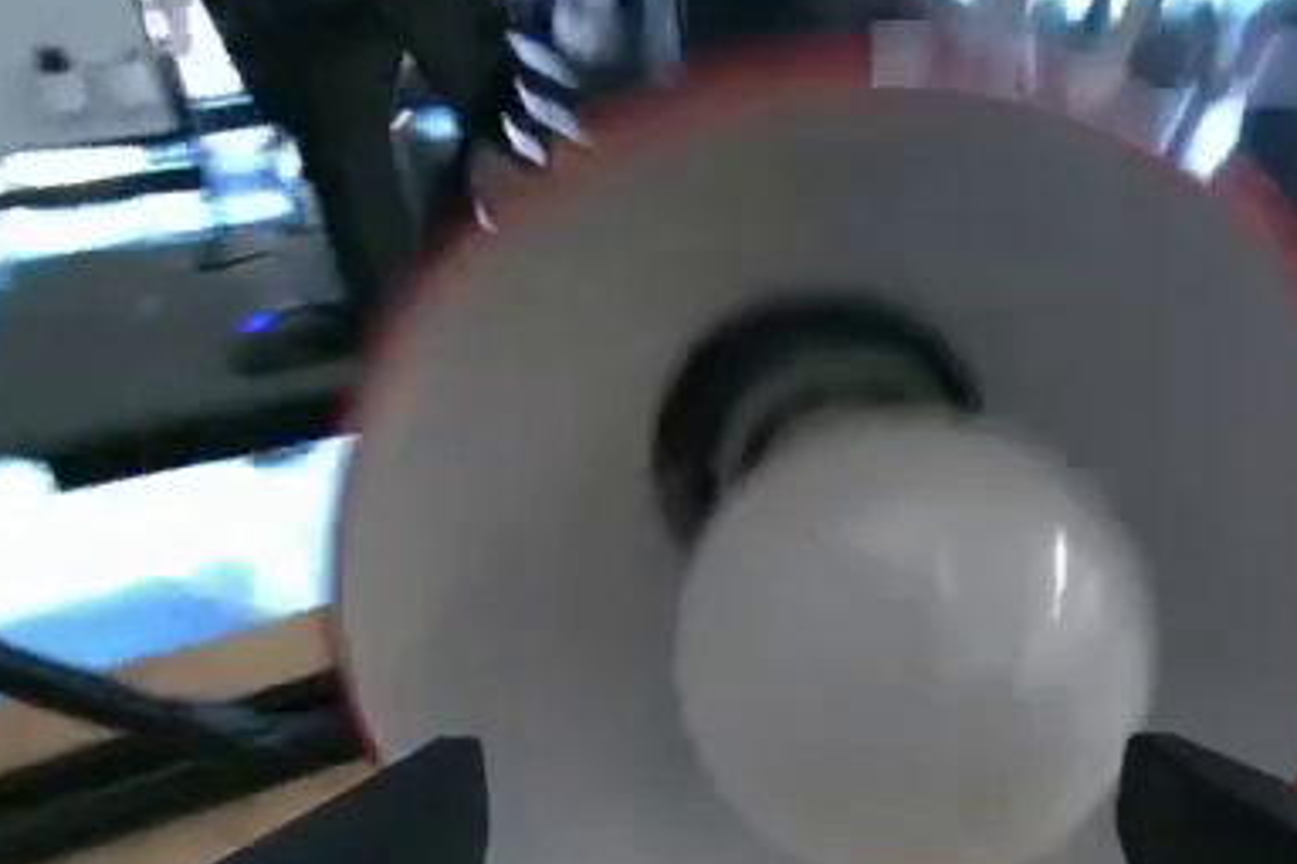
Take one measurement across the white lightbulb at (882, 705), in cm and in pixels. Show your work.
Physical span ≈ 5.9 cm
Edges: (804, 862), (1015, 441)
Span in pixels = √((1015 - 804)² + (862 - 441)²) = 471 px
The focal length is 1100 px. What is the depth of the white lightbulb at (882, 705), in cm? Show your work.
Depth = focal length × physical span / span in pixels = 1100 × 5.9 / 471 = 13.8 cm
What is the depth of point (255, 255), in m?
1.15
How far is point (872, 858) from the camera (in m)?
0.14
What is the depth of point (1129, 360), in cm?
14.7
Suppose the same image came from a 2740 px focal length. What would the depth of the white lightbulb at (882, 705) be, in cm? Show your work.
Depth = focal length × physical span / span in pixels = 2740 × 5.9 / 471 = 34.3 cm
